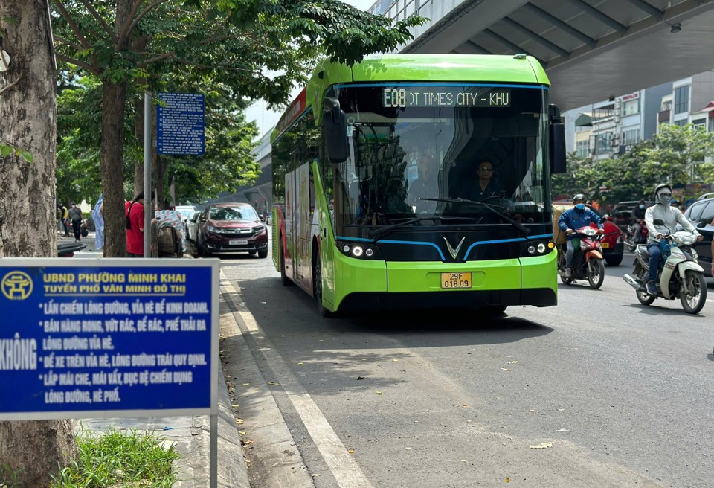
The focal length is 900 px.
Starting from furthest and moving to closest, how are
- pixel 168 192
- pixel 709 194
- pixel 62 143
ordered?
pixel 168 192
pixel 62 143
pixel 709 194

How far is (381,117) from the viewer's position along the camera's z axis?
9.66 meters

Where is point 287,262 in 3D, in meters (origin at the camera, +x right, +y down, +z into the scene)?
(-1.20, 0.33, 15.49)

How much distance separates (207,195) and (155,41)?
106 feet

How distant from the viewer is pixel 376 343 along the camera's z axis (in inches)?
371

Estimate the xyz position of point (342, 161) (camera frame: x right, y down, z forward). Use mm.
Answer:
(-154, -873, 9570)

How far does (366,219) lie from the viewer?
31.4 ft

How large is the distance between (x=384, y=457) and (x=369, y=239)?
4649mm

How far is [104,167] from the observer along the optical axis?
1225 centimetres

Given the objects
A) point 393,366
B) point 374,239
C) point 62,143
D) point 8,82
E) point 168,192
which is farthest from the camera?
point 168,192

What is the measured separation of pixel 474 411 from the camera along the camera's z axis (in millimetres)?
6207

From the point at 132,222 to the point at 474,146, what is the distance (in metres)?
7.03

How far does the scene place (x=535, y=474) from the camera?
4.73 meters

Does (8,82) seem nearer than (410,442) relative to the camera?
Yes

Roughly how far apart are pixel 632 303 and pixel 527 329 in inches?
144

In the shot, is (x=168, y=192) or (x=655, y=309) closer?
(x=655, y=309)

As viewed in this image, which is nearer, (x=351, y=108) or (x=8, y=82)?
(x=8, y=82)

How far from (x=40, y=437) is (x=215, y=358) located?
1.12m

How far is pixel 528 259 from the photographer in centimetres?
985

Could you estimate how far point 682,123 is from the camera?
230 feet

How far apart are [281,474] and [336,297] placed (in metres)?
4.89

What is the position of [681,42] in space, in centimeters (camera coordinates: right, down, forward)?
(732, -454, 2033)

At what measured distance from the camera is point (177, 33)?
47.1 ft
